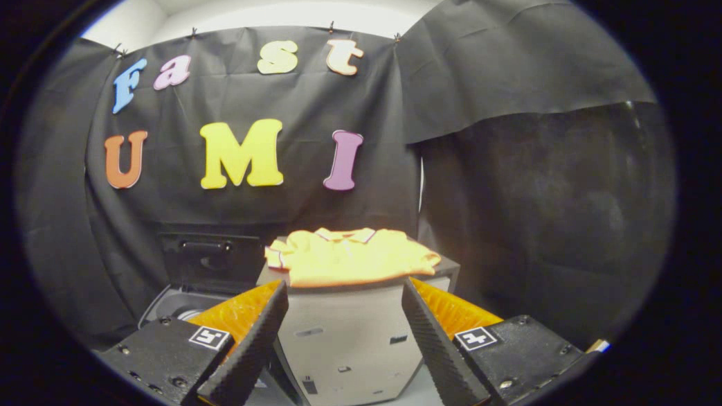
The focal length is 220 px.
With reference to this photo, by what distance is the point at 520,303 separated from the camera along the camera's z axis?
0.532m

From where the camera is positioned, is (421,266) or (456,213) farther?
(456,213)

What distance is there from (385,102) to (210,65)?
0.912 metres

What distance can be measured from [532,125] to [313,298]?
2.410 feet

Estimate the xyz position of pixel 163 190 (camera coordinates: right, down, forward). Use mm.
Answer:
(-895, -53, 712)

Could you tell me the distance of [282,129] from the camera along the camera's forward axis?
0.835 metres

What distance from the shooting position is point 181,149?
2.343 ft

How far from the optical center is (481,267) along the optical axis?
0.705 m

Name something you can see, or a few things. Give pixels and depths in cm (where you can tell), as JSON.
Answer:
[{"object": "clothes", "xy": [350, 256], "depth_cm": 44.4}, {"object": "grey box-like stand", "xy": [347, 345], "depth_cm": 38.8}, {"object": "washing machine", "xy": [177, 303]}]

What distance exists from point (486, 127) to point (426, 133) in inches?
11.65

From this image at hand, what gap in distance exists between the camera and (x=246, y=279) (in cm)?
58.9

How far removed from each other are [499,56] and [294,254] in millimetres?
862

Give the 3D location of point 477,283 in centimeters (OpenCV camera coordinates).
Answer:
(44.9, 35.5, 71.3)

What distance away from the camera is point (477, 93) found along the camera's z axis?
57.4 centimetres

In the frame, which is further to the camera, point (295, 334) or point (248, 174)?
point (248, 174)

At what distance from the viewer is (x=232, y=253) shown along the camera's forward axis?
1.860 feet

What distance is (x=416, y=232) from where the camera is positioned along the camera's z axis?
104.6 cm

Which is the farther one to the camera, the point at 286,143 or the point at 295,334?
the point at 286,143
